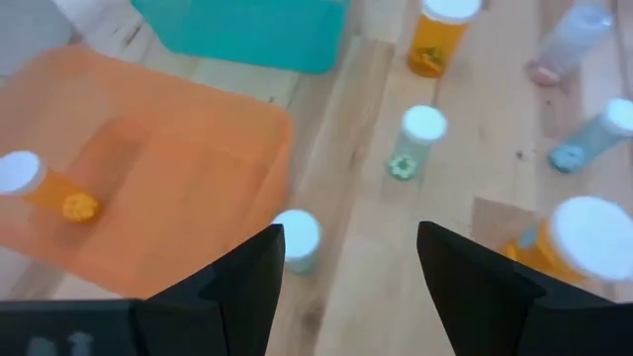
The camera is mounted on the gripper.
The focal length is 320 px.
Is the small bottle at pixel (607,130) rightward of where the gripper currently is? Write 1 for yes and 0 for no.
1
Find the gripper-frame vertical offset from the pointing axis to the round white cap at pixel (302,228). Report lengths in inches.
Go 1.0 inches down.
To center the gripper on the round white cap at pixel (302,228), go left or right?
Pretty sure it's left.
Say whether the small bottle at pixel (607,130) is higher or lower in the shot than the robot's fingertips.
In the shot, the small bottle at pixel (607,130) appears higher than the robot's fingertips.
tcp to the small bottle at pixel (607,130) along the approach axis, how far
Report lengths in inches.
Estimated 4.6 inches.
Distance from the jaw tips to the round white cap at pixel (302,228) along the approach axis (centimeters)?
Around 5.4 centimeters to go.
